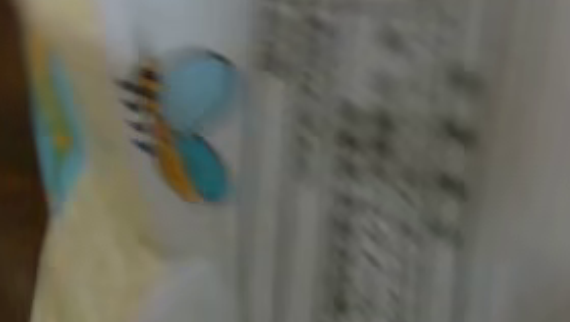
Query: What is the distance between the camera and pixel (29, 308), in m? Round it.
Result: about 0.10 metres
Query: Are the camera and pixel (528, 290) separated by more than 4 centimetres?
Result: yep
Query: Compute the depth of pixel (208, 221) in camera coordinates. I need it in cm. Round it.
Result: about 8 centimetres
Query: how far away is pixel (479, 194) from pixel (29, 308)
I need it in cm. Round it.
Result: about 7 centimetres
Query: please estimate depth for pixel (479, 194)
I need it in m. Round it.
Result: about 0.08 metres
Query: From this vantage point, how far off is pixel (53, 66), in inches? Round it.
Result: about 4 inches
